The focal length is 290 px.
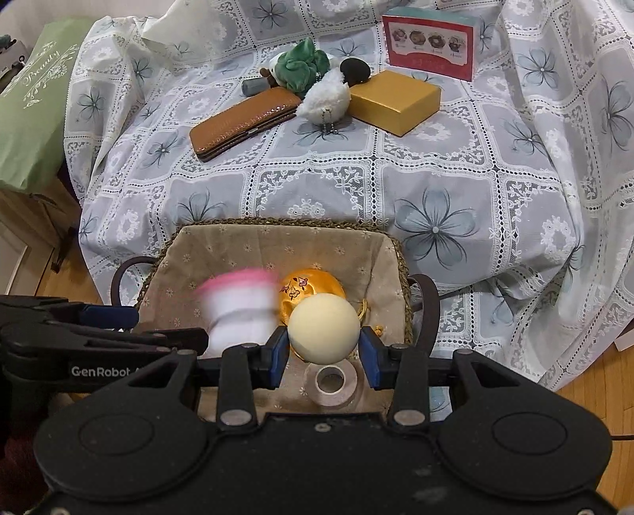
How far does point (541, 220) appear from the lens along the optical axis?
215mm

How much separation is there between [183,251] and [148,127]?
1.009 feet

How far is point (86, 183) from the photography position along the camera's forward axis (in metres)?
0.39

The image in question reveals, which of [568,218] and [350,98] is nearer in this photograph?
[568,218]

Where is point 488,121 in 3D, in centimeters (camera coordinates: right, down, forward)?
(18.6, -15.9, 27.2)

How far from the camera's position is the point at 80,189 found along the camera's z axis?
0.40 metres

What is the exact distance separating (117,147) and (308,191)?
0.41 m

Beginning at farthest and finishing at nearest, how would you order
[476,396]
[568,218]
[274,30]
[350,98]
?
[274,30] > [350,98] > [568,218] > [476,396]

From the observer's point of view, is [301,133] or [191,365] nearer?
[191,365]

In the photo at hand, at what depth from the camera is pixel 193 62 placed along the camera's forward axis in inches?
20.12

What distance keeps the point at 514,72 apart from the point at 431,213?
0.993 feet

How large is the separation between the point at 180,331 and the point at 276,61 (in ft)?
1.21

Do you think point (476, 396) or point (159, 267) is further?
point (159, 267)

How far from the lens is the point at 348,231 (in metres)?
0.27

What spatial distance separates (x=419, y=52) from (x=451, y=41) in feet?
0.20

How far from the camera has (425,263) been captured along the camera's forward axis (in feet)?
0.84

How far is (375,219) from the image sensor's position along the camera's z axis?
26.1 cm

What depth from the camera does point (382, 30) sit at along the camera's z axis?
1.332 feet

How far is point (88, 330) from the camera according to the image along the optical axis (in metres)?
0.11

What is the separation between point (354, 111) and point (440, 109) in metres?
0.11

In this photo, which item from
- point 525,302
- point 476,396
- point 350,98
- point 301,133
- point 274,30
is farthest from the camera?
point 274,30

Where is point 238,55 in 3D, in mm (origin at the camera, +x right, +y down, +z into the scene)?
(-182, -433, 492)

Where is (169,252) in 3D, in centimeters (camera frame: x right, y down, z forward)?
(-16.0, -0.9, 27.5)
